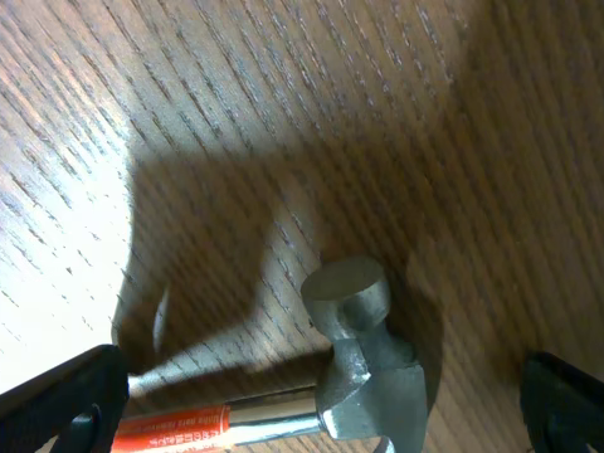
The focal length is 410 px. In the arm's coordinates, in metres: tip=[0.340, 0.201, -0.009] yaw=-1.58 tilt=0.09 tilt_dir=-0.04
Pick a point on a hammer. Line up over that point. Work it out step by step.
Hammer: at (364, 403)
Spot straight below the gripper: (322, 371)
Offset right in the image ≈ 0.009 m
Offset up in the image ≈ 0.001 m
Image right, in the arm's axes = (cos(yaw), sin(yaw)) = (cos(-1.58), sin(-1.58)) = (-0.009, -1.000)
Image up, in the arm's axes = (-sin(yaw), cos(yaw)) = (1.000, -0.009)
Move = offset right × image right + offset up × image up = 0.009 × (-0.009, -1.000) + 0.001 × (1.000, -0.009) = (0.001, -0.009) m
Goal = tip + move = (0.340, 0.201) + (0.001, -0.009) = (0.341, 0.192) m
Distance to move = √(0.001² + (-0.009)²) = 0.009 m
Lined up to begin with (within 0.02 m)? 0.009 < 0.02, so yes
